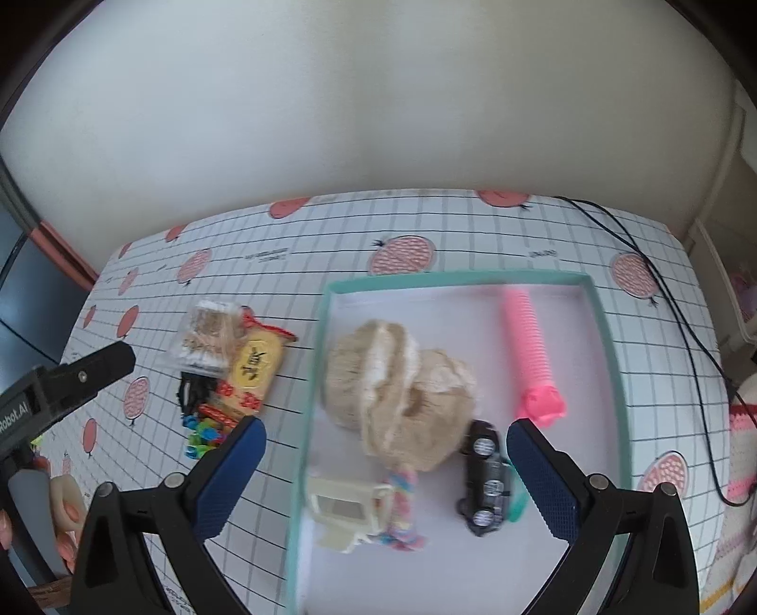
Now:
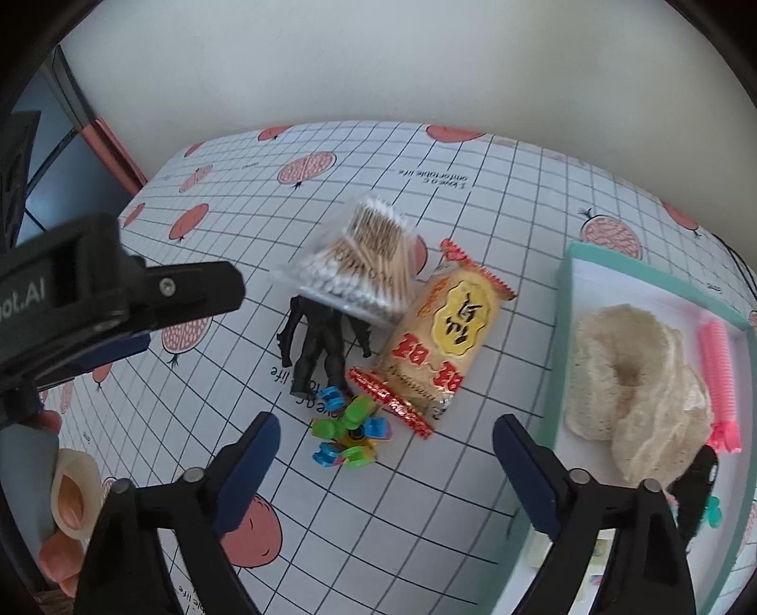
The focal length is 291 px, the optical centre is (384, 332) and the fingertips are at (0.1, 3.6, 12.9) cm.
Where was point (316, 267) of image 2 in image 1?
[177, 353]
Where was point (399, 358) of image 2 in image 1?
[219, 395]
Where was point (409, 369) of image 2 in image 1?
[225, 400]
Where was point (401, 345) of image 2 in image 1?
[219, 387]
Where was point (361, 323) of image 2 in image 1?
[211, 378]
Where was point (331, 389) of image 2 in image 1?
[189, 417]
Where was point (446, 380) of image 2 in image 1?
[248, 402]
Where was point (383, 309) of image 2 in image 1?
[218, 367]
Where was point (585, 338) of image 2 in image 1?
[334, 356]
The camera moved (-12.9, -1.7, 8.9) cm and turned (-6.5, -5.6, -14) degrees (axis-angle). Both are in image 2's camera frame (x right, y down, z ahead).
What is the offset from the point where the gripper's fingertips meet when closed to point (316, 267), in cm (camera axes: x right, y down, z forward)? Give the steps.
Match in image 1: (177, 353)
Lens distortion: too large to triangulate
Estimated depth: about 14.4 cm
Right of the camera: about -3.5 cm
Down from the camera: about -3.3 cm
Offset = (right, down, depth) - fingertips = (-3.5, -3.3, 14.4) - (0.1, 3.6, 12.9) = (-3.6, -6.9, 1.5) cm
Between the fingers? no
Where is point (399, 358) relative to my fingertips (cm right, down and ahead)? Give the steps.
Match in image 1: (219, 395)
Lens distortion: too large to triangulate
Estimated depth: about 13.8 cm
Right of the camera = (x - centre x) * depth / focal length = (399 - 384) * 13.8 / 291 = 0.7 cm
Down from the camera = (y - centre y) * depth / focal length = (358 - 332) * 13.8 / 291 = 1.2 cm
Offset = (right, down, depth) - fingertips = (0.7, 1.2, 13.8) - (0.1, 3.6, 12.9) = (0.6, -2.4, 0.9) cm
Between the fingers? no
